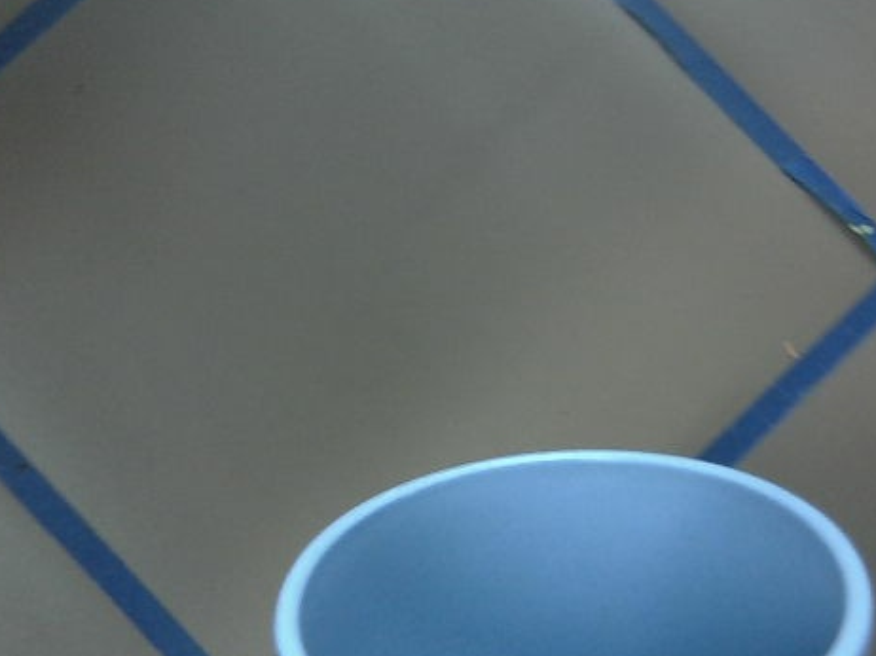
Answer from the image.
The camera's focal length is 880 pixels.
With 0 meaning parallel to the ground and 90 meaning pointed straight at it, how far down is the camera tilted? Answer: approx. 84°
